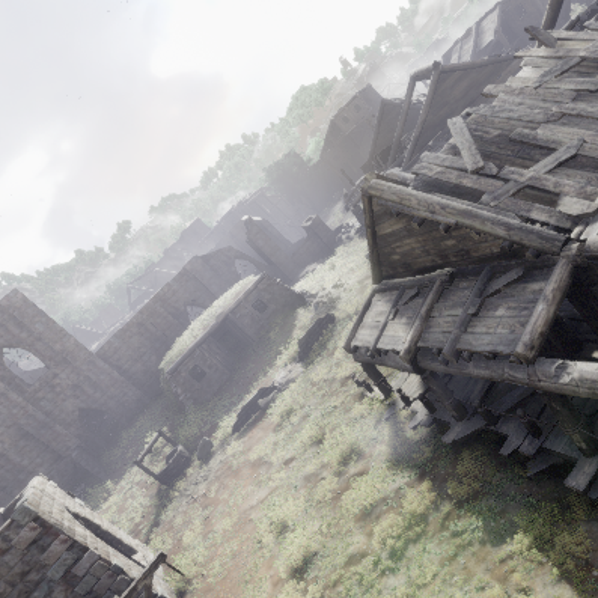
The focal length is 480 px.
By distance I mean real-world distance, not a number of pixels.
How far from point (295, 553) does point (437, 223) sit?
9.65m

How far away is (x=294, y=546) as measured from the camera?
43.5 ft

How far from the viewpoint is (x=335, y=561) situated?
11.9 meters

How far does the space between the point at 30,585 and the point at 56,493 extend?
16.0 ft

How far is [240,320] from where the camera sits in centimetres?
2983

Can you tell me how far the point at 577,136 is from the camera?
10.6 meters

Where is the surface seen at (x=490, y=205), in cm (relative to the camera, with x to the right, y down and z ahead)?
(428, -205, 1051)

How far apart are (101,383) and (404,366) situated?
2662 centimetres

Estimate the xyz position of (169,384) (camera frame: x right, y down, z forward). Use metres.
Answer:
(-7.10, 4.96, 27.90)

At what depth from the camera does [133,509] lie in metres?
24.2

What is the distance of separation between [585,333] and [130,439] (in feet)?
91.7

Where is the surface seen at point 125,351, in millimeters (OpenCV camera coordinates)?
(-11753, 3855, 35107)

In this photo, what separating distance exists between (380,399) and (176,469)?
479 inches

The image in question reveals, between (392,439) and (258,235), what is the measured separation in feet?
90.3

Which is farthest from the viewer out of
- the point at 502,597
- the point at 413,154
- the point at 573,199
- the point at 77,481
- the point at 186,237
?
the point at 186,237

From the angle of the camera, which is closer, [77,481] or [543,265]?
[543,265]

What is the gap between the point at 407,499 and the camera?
38.9ft

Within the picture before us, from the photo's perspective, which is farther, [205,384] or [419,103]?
[419,103]

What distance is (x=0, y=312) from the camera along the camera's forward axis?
32.9 meters

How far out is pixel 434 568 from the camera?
9457mm

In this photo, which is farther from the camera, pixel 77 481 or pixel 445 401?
pixel 77 481

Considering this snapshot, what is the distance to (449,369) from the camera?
11.0 m

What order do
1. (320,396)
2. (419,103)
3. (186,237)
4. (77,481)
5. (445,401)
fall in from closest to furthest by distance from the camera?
(445,401) → (320,396) → (77,481) → (419,103) → (186,237)
